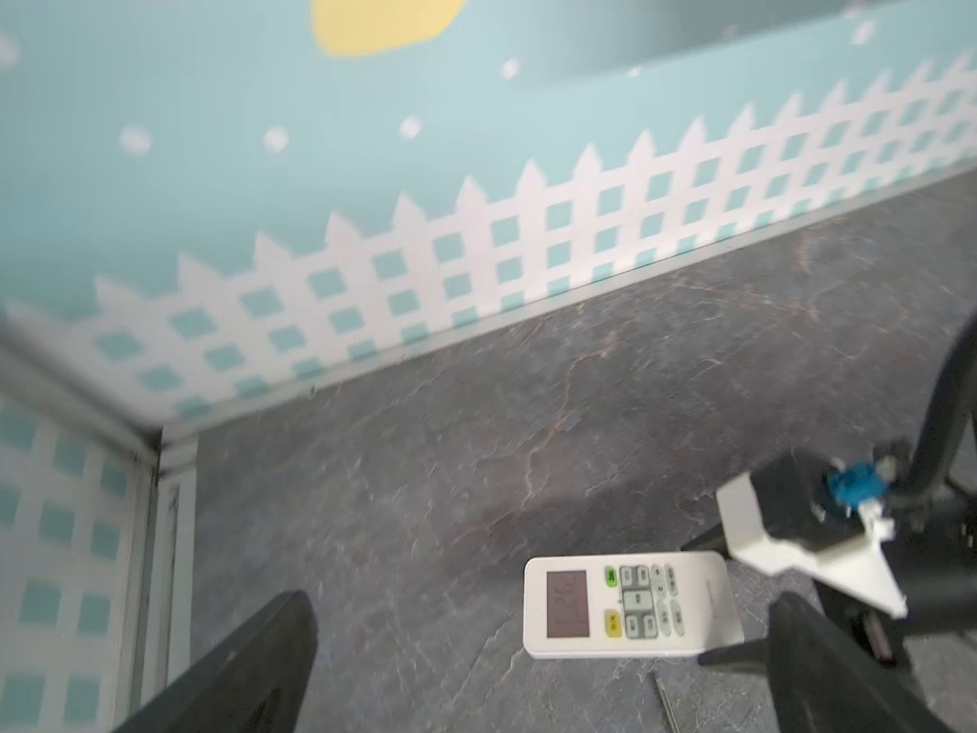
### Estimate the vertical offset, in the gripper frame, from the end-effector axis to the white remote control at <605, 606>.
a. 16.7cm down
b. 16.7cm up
a.

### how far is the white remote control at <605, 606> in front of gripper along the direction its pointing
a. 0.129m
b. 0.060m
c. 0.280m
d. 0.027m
a.

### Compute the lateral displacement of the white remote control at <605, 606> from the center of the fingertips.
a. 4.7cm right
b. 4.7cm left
a.

